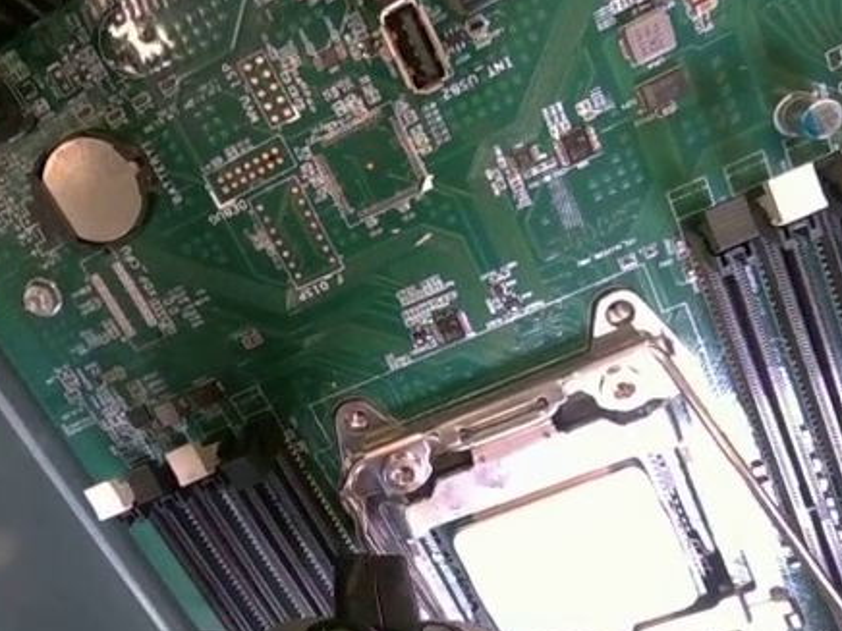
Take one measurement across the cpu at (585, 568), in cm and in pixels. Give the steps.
True size: about 4.3 cm
Edge pixels: (483, 605), (677, 535)
Size in the image = sqrt((677 - 483)^2 + (605 - 535)^2) = 206 px
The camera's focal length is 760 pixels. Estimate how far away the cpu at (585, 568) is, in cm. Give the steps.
Depth = focal length * true size / size in the image = 760 * 4.3 / 206 = 15.9 cm
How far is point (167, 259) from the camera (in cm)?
15.3
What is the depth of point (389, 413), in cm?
16.0
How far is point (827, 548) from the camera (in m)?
0.158
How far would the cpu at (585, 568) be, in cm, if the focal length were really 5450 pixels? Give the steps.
Depth = focal length * true size / size in the image = 5450 * 4.3 / 206 = 113.8 cm
